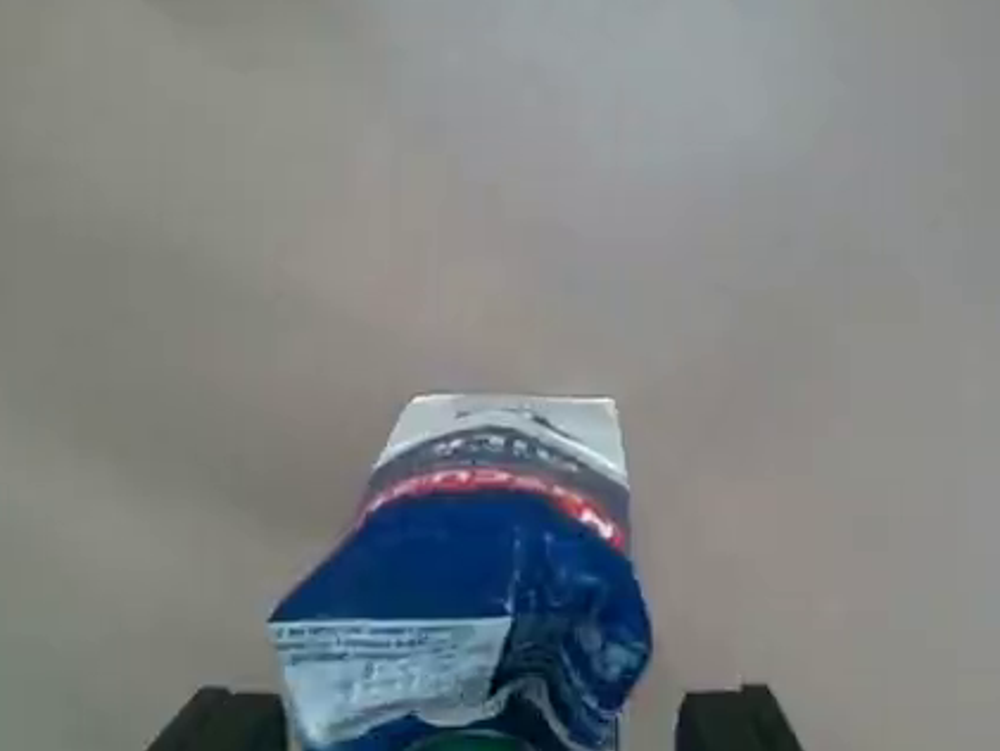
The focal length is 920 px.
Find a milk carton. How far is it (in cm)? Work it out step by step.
Pixel: (483, 595)
Edges: (281, 659), (644, 662)
Apparent size = √((644 - 281)² + (662 - 659)²) = 363 px
Physical size ≈ 5.7 cm
Depth = focal length × physical size / apparent size = 920 × 5.7 / 363 = 14.4 cm
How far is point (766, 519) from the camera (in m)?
0.345
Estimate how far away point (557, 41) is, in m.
0.316
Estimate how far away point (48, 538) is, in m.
0.343
